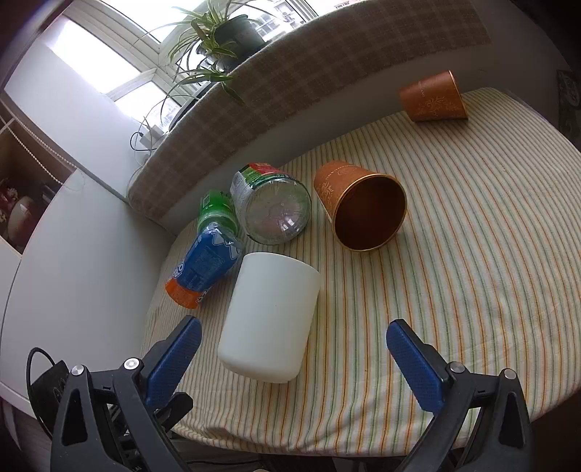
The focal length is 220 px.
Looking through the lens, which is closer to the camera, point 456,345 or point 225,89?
point 456,345

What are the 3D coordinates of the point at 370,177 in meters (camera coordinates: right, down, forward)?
(0.059, -0.056, 0.154)

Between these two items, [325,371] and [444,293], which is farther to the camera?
[325,371]

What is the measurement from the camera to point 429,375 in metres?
0.061

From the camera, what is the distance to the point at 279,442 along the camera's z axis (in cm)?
15.0

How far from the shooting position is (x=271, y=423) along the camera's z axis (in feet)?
0.545

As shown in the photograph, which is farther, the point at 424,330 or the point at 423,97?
the point at 423,97

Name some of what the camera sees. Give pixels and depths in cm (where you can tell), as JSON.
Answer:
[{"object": "blue-and-orange bottle", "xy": [203, 264], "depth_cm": 28.3}, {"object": "clear green-labelled bottle", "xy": [273, 207]}, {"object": "checked cushion", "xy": [326, 72], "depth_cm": 27.5}]

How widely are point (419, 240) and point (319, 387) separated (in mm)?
155

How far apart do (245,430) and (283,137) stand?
1.499ft

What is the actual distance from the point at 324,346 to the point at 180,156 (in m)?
0.463

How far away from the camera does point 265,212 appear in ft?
0.771

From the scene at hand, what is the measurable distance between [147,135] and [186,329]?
749 mm

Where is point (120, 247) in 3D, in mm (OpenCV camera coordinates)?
(-468, -12, 481)

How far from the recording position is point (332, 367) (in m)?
0.168

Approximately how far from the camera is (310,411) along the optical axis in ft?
0.510

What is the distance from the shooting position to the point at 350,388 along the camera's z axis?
0.149 metres

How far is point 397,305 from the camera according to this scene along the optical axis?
0.532 ft
